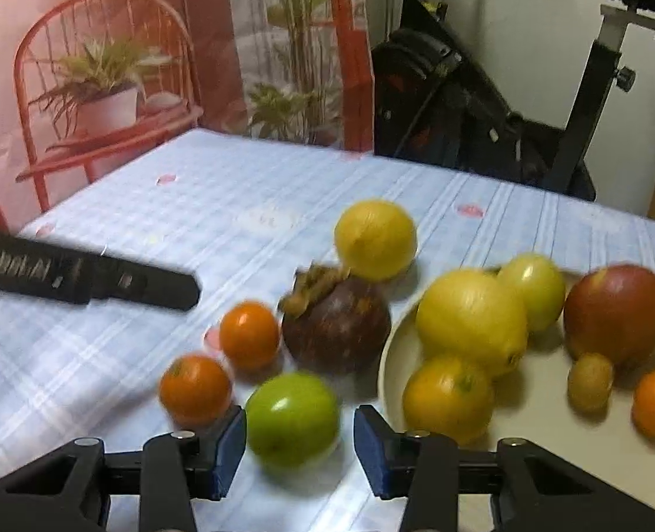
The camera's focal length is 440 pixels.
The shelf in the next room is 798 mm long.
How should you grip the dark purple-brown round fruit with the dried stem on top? Gently, around its sides below the stem.
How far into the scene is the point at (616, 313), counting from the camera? 19.3 centimetres, roughly.
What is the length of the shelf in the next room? The shelf in the next room is 798 mm long.
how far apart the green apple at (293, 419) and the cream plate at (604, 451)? Somewhere around 16.2 centimetres.
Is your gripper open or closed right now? My gripper is open.
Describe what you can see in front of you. Various fruits, some on a cream plate and others directly on a light blue checked tablecloth, sit in front of my black gripper, with black equipment and a picture of a red chair and plants behind them.
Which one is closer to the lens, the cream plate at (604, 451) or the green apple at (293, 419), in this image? It looks like the green apple is nearer.
